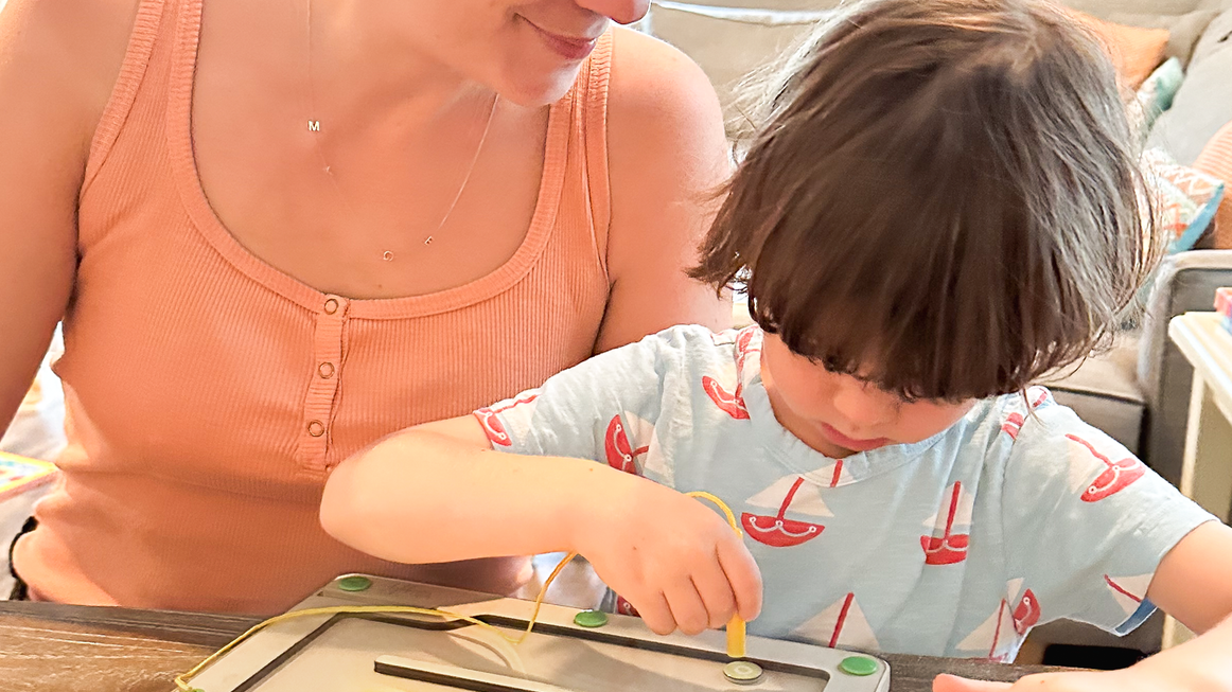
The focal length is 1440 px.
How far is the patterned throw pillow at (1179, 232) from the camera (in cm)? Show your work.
Edge pixels: (1153, 148), (1128, 329)
Real size ≈ 31.6 cm
Size in pixels = √((1153 - 1128)² + (329 - 148)²) = 183 px
Depth = focal length × real size / size in pixels = 1440 × 31.6 / 183 = 248.7 cm
